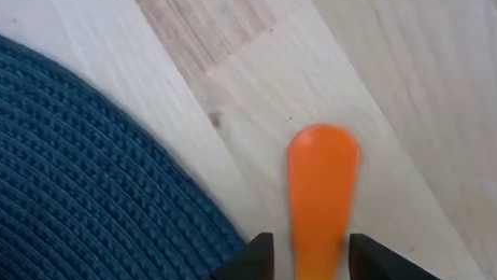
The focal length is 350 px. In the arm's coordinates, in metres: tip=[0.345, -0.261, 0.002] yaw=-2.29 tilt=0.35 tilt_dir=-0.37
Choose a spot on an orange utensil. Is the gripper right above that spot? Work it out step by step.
Orange utensil: pixel (322, 186)
Spot straight below the gripper: (304, 244)
Error right in the image ≈ 0.005 m
Error up in the image ≈ 0.020 m
Image right, in the arm's axes = (cos(yaw), sin(yaw)) = (cos(-2.29), sin(-2.29)) = (-0.659, -0.752)
Image up, in the arm's axes = (-sin(yaw), cos(yaw)) = (0.752, -0.659)
Move = error right * image right + error up * image up = 0.005 * (-0.659, -0.752) + 0.020 * (0.752, -0.659) = (0.012, -0.017) m
Goal = tip + move = (0.345, -0.261) + (0.012, -0.017) = (0.357, -0.278) m
Length of the move = sqrt(0.012^2 + (-0.017)^2) = 0.021 m
Lined up (within 0.02 m)? 0.021 >= 0.02, so no
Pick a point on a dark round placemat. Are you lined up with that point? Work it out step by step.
Dark round placemat: pixel (31, 208)
Spot straight below the gripper: (304, 244)
Error right in the image ≈ -0.103 m
Error up in the image ≈ 0.011 m
Image right, in the arm's axes = (cos(yaw), sin(yaw)) = (cos(-2.29), sin(-2.29)) = (-0.659, -0.752)
Image up, in the arm's axes = (-sin(yaw), cos(yaw)) = (0.752, -0.659)
Move = error right * image right + error up * image up = -0.103 * (-0.659, -0.752) + 0.011 * (0.752, -0.659) = (0.076, 0.070) m
Goal = tip + move = (0.345, -0.261) + (0.076, 0.070) = (0.421, -0.191) m
Length of the move = sqrt(0.076^2 + 0.070^2) = 0.103 m
Lined up (within 0.02 m)? 0.103 >= 0.02, so no
